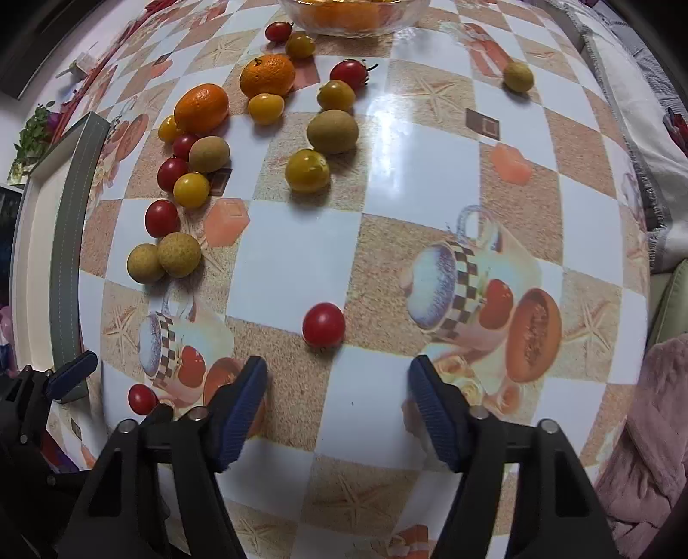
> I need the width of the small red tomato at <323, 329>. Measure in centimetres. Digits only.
1.9
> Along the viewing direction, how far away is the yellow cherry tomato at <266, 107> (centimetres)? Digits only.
12.3
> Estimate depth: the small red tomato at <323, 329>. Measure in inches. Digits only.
4.5
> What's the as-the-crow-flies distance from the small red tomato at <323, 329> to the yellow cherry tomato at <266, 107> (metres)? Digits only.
0.129
